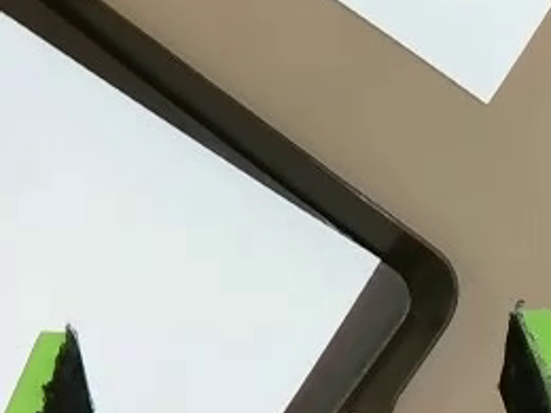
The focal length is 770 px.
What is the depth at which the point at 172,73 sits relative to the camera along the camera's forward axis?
1.545 feet

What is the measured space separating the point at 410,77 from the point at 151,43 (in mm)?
173

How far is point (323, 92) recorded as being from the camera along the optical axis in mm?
496

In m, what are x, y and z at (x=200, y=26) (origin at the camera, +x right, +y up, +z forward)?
(-0.050, 0.120, 0.501)

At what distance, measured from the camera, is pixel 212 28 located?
501 mm

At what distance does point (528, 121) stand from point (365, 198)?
13.7 cm

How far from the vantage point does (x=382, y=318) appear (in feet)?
1.515

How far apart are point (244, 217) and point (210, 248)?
0.029 metres

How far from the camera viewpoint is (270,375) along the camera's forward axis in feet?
1.474

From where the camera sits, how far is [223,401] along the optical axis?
17.47 inches

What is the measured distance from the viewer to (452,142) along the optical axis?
0.495 metres

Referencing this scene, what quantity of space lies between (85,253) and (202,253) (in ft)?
0.233

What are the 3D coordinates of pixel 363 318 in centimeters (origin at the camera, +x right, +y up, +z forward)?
(5.3, -6.9, 46.1)

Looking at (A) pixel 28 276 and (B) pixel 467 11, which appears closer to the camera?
(A) pixel 28 276

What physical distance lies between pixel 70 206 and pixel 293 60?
0.173 m

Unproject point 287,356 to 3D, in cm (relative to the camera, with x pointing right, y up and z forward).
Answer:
(0.7, -9.0, 45.2)

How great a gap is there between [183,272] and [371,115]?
15.8 cm

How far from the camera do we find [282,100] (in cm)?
49.3

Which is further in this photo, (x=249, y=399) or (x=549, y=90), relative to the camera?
(x=549, y=90)

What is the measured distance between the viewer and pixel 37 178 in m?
0.465

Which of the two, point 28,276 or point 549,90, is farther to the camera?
point 549,90
